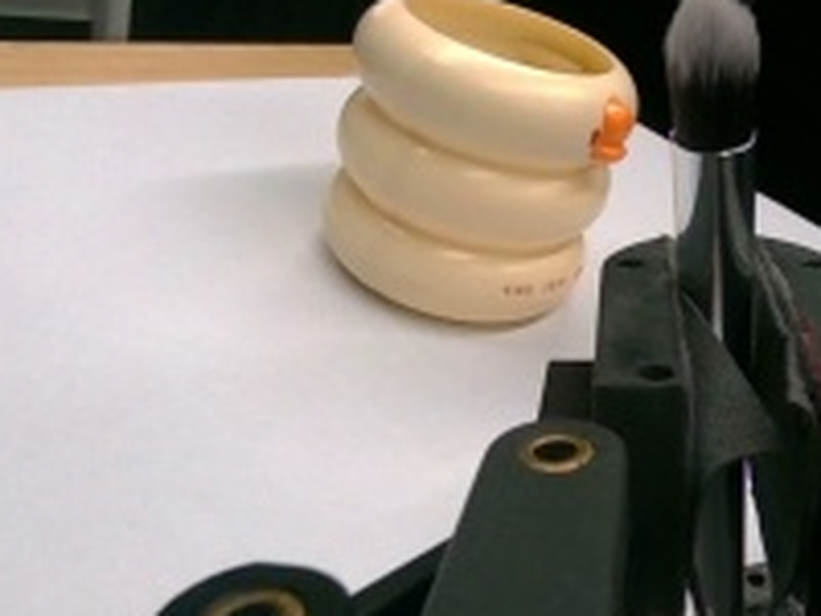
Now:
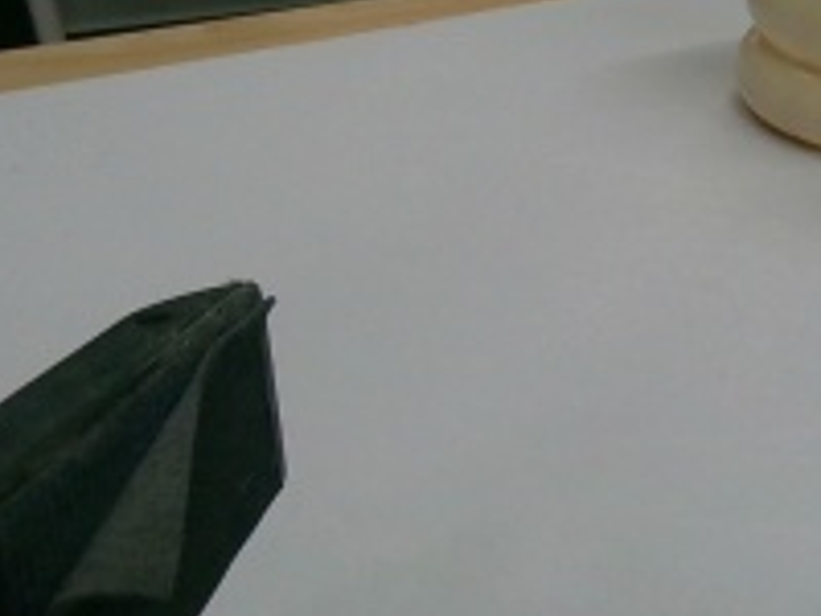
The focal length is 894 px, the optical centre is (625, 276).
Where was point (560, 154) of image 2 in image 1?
[66, 291]
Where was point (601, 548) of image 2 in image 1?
out of view
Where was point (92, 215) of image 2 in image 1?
out of view
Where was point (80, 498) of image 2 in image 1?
on the gripper
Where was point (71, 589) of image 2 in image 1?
on the gripper
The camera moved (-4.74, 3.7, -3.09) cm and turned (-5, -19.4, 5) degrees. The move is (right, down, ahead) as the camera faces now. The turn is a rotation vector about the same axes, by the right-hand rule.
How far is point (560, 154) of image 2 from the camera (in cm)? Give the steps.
Same point in image 1: (66, 291)
Lens distortion: small
With the camera's turn undone = (66, 291) rotated by (5, 19.4, -5) degrees = (424, 246)
Parallax in x = 424 - 560 = -136 px
Pixels from centre = 424 - 625 = -201 px
Depth = (focal length * move right - pixels from centre * move ahead) / parallax = (894 * (-4.74) - (-201) * (-3.09)) / (-136) = (-4237.56 - 621.09) / (-136) = -4858.65 / (-136) = 35.7 cm
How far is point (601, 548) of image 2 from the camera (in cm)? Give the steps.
Same point in image 1: out of view, so can't triangulate
Depth by eye ~ 19.6 cm
